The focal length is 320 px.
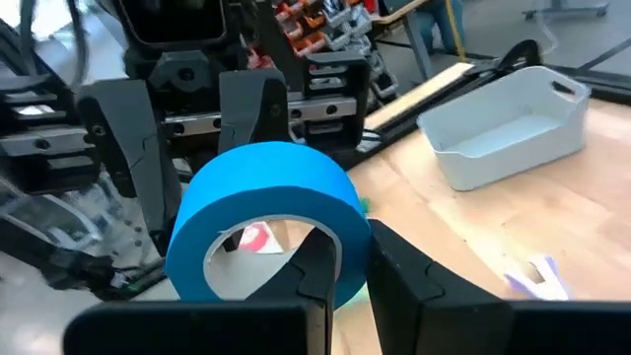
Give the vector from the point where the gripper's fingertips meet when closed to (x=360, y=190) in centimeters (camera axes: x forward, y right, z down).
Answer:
(49.7, 7.2, 0.3)

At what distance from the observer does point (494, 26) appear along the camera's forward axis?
3022mm

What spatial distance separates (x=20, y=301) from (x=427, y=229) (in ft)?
17.059

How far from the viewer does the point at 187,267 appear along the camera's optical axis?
0.300 feet

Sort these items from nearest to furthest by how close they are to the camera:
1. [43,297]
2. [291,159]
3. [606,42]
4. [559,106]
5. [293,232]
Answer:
1. [291,159]
2. [559,106]
3. [293,232]
4. [606,42]
5. [43,297]

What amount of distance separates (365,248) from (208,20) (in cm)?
13.3

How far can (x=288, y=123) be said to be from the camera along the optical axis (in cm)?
15.9

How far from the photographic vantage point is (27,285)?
4.051m

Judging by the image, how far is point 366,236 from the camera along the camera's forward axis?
0.093 m

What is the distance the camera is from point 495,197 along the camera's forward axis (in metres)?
0.436

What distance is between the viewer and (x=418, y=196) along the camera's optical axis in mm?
512

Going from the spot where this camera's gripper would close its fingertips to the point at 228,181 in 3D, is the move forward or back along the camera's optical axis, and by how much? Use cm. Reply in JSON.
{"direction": "back", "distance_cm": 2.2}

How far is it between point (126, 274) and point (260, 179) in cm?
81.8

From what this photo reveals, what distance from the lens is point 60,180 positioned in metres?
0.166

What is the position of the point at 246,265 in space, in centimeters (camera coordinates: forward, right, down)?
(11.9, -2.6, 3.2)

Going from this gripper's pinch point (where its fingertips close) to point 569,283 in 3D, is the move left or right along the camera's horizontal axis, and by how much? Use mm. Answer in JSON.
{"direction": "right", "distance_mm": 237}

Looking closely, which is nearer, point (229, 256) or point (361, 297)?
point (229, 256)

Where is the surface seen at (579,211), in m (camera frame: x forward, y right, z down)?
(0.360, 0.299, 0.036)

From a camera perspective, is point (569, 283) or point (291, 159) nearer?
point (291, 159)

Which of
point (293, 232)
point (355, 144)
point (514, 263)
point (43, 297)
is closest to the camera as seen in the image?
point (355, 144)

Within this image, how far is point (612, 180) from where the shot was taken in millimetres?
368

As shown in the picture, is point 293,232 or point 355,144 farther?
point 293,232

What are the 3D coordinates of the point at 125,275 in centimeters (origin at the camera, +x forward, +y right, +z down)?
(73.9, -44.6, 22.4)

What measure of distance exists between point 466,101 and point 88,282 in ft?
2.682

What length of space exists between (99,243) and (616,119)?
371.2 cm

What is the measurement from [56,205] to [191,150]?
3.544 metres

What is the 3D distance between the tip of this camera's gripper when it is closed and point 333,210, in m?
0.024
